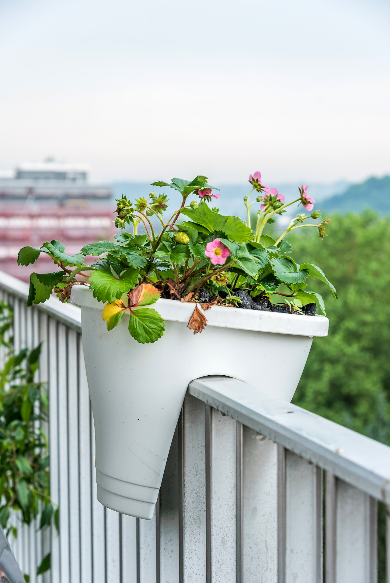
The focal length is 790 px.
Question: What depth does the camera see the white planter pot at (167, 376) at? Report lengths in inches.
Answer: 34.9

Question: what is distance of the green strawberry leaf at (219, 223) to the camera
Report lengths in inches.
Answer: 33.9

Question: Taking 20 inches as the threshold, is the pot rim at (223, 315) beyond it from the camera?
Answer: Yes.

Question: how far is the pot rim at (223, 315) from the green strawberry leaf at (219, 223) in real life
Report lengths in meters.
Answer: 0.101

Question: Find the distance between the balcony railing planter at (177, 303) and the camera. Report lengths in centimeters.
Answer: 85.5

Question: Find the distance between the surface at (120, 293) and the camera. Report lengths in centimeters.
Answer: 84.6

